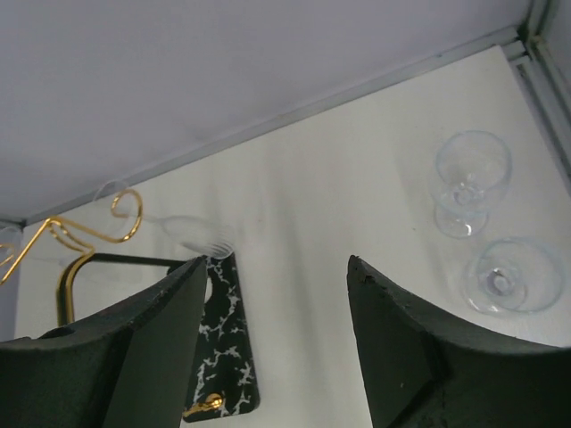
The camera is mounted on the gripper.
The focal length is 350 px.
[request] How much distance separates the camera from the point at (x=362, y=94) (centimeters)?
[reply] Approximately 60.9 cm
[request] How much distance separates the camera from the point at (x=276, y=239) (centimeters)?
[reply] Approximately 59.7 cm
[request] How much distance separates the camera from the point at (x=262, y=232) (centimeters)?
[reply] Approximately 61.0 cm
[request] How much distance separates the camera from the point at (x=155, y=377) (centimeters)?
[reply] Approximately 8.7 cm
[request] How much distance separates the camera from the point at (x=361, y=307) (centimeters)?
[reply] Approximately 12.0 cm
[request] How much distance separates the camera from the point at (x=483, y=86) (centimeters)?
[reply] Approximately 52.4 cm
